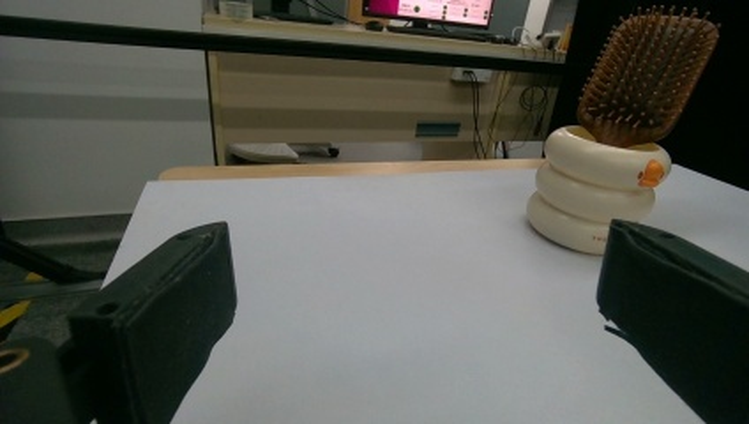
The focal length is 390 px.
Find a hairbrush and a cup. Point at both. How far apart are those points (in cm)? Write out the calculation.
Hairbrush: at (649, 75), depth ~ 33.6 cm
Cup: at (594, 195), depth ~ 32.8 cm
Gap in the image plane ~ 12.0 cm
Depth gap = 33.6 - 32.8 = 0.8 cm
Distance = sqrt(gap in the image plane**2 + depth gap**2) = sqrt(12.0**2 + 0.8**2) = 12.0 cm
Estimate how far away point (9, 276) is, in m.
1.181
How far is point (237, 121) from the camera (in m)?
1.390
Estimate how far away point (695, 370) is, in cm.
6.8
